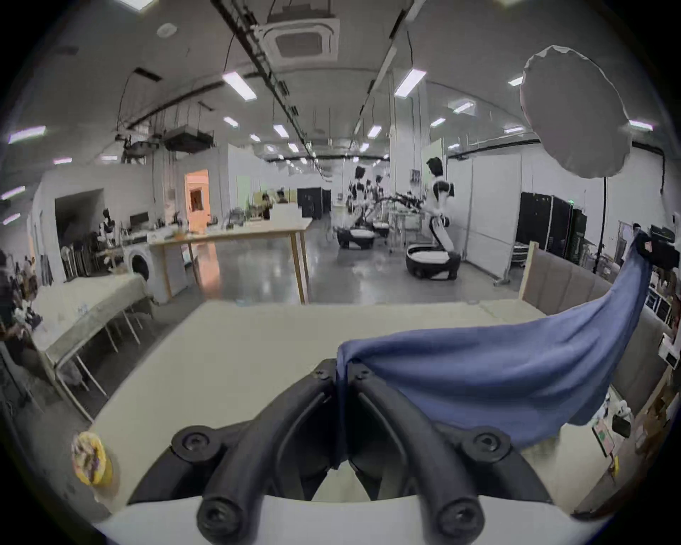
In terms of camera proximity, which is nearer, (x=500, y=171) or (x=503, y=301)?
(x=503, y=301)

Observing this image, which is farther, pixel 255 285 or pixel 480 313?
pixel 255 285

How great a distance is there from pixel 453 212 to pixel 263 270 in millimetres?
3528

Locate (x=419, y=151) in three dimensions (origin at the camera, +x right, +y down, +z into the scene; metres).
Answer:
(2.218, -3.435, 4.744)

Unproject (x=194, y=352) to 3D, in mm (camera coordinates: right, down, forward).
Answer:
(-601, 326, 644)

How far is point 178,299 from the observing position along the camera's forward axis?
6.393ft

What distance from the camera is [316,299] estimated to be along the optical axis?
2.079 metres

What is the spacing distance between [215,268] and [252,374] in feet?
10.373

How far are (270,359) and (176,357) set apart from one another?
42.5 centimetres

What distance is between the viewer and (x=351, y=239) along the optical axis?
12.135 ft

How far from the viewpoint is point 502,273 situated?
7.422 ft

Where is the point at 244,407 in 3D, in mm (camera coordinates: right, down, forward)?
(-282, 392, 461)

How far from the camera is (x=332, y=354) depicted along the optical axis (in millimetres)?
699

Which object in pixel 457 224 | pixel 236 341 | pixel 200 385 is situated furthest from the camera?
pixel 457 224

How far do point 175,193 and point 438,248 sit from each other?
822.5cm

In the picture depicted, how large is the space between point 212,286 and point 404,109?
6.341 m

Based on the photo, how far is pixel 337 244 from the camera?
4256mm

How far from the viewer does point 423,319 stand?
0.886 meters

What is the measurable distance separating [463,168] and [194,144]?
729.0 cm

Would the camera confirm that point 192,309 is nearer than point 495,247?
Yes

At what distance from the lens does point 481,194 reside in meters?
2.513

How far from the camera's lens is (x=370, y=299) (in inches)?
81.37

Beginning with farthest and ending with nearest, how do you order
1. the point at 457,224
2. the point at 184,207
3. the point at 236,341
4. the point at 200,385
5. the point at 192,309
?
1. the point at 184,207
2. the point at 457,224
3. the point at 192,309
4. the point at 236,341
5. the point at 200,385
